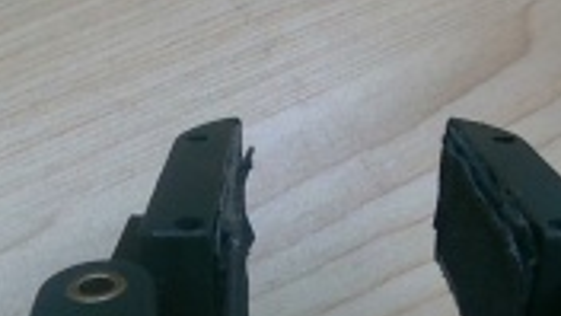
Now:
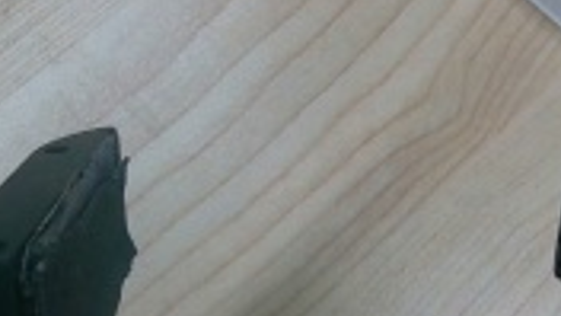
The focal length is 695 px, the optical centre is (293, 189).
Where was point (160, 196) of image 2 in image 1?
[379, 250]
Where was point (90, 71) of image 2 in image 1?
[333, 119]
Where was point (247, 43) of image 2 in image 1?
hidden
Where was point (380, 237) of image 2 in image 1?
out of view
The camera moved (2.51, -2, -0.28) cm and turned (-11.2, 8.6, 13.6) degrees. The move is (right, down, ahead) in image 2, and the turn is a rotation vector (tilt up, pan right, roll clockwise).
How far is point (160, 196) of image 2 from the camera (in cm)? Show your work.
Match in image 1: (379, 250)
Lens distortion: small
Corrected for the turn = (379, 250) rotated by (11.2, -8.6, -13.6) degrees = (271, 105)
Parallax in x = 271 - 160 = 111 px
Pixels from centre = 271 - 293 = -22 px
Depth = (focal length · move right - pixels from centre · move ahead) / parallax = (695 · 2.51 - (-22) · (-0.28)) / 111 = (1744.45 - 6.16) / 111 = 1738.29 / 111 = 15.7 cm
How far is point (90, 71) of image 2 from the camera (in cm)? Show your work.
Match in image 1: (333, 119)
Lens distortion: small
Corrected for the turn = (333, 119) rotated by (11.2, -8.6, -13.6) degrees = (194, -18)
Parallax in x = 194 - 90 = 104 px
Pixels from centre = 194 - 293 = -99 px
Depth = (focal length · move right - pixels from centre · move ahead) / parallax = (695 · 2.51 - (-99) · (-0.28)) / 104 = (1744.45 - 27.72) / 104 = 1716.73 / 104 = 16.5 cm
